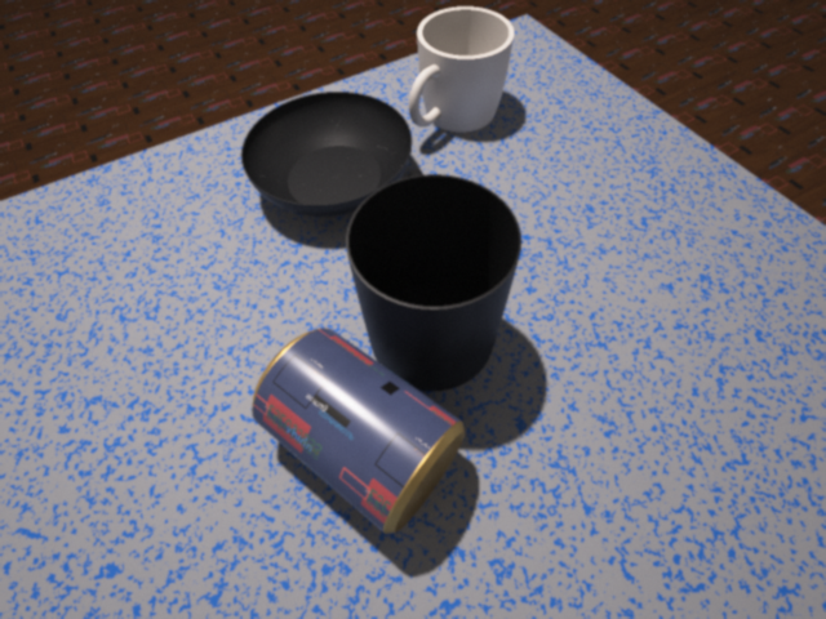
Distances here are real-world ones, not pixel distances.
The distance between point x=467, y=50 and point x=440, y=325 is 0.363 m.
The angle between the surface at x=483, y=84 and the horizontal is 87 degrees.
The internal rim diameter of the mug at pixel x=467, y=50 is 0.079 m.
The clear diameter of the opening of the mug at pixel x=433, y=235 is 0.095 m.
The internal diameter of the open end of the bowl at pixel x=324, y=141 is 0.147 m.
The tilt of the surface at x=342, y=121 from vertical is 45 degrees.
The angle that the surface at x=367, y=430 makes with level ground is 10 degrees.
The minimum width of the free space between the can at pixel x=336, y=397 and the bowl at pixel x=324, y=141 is 0.117 m.
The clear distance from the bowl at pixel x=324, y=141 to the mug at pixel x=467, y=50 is 0.009 m.
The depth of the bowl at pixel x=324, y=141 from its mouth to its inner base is 0.038 m.
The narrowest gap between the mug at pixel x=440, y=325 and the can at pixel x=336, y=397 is 0.009 m.
